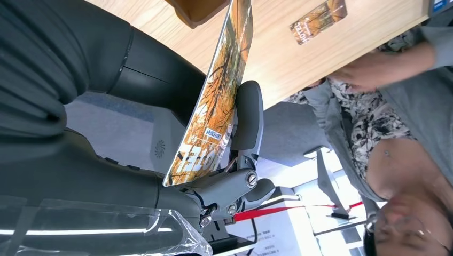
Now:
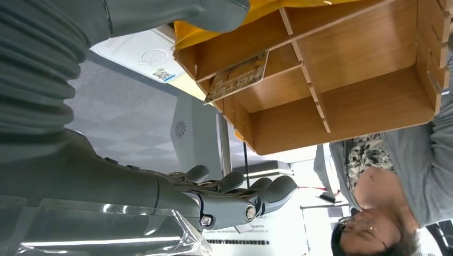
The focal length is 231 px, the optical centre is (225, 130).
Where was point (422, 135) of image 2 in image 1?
[433, 86]
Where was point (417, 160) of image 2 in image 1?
[437, 115]
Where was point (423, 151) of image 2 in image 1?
[441, 103]
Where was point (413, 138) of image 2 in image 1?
[425, 92]
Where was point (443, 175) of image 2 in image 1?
out of view
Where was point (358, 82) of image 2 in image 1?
out of view
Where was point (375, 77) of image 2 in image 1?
out of view
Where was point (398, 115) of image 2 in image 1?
out of view
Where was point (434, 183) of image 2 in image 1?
out of view
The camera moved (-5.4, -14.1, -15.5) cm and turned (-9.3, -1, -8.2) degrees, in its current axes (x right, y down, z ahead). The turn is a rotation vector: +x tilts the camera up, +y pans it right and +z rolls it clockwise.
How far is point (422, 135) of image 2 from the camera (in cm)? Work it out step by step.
Match in image 1: (433, 86)
Lens distortion: small
Without the rotation = (433, 86) rotated by (9.3, 1, 8.2) degrees = (455, 77)
Parallax in y = 77 - 135 = -58 px
Pixels from centre = 77 - 130 = -53 px
Depth = (focal length * move down - pixels from centre * move ahead) / parallax = (231 * (-14.1) - (-53) * (-15.5)) / (-58) = (-3257.1 - 821.5) / (-58) = -4078.6 / (-58) = 70.3 cm
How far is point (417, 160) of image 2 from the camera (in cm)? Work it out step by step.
Match in image 1: (437, 115)
Lens distortion: small
Without the rotation = (437, 115) rotated by (9.3, 1, 8.2) degrees = (450, 108)
Parallax in y = 108 - 160 = -52 px
Pixels from centre = 108 - 130 = -22 px
Depth = (focal length * move down - pixels from centre * move ahead) / parallax = (231 * (-14.1) - (-22) * (-15.5)) / (-52) = (-3257.1 - 341) / (-52) = -3598.1 / (-52) = 69.2 cm
